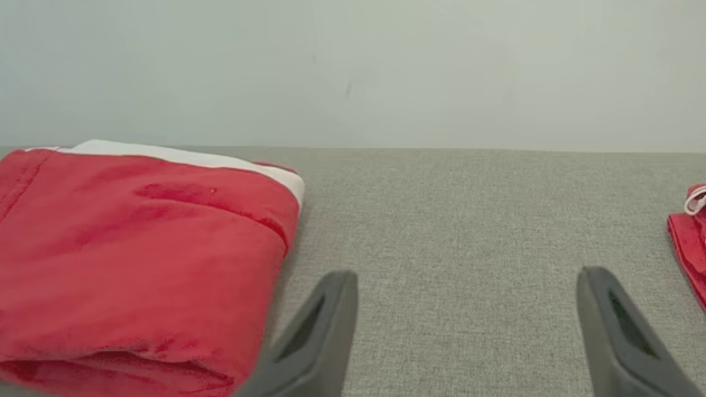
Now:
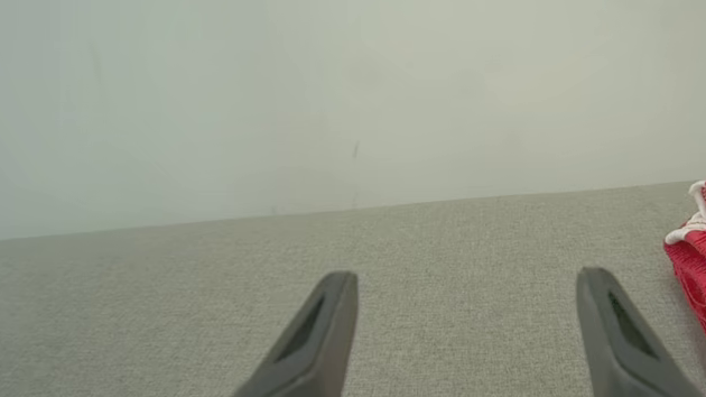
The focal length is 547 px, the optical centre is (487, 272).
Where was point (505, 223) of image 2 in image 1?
[500, 172]
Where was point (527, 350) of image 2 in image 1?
[515, 290]
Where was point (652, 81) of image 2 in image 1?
[657, 51]
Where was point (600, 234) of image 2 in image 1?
[594, 190]
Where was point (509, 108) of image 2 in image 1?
[511, 63]
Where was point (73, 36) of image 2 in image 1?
out of view
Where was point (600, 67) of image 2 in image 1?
[606, 31]
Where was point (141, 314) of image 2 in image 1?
hidden
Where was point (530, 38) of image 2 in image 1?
out of view
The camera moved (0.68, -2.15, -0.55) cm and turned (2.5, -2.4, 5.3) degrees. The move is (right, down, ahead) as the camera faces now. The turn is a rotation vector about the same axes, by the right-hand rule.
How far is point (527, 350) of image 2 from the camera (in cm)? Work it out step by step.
Same point in image 1: (515, 290)
Lens distortion: small
With the camera's turn undone = (515, 290) rotated by (-2.5, 2.4, -5.3) degrees = (541, 310)
Disparity in y = 310 - 350 = -40 px
Pixels from centre = 310 - 272 = 38 px
Depth = (focal length · move down - pixels from centre · move ahead) / disparity = (547 · (-2.15) - 38 · (-0.55)) / (-40) = (-1176.05 - (-20.9)) / (-40) = -1155.15 / (-40) = 28.9 cm
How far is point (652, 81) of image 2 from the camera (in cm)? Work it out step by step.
Same point in image 1: (657, 51)
Lens distortion: small
With the camera's turn undone = (657, 51) rotated by (-2.5, 2.4, -5.3) degrees = (659, 60)
Disparity in y = 60 - 81 = -21 px
Pixels from centre = 60 - 272 = -212 px
Depth = (focal length · move down - pixels from centre · move ahead) / disparity = (547 · (-2.15) - (-212) · (-0.55)) / (-21) = (-1176.05 - 116.6) / (-21) = -1292.65 / (-21) = 61.6 cm
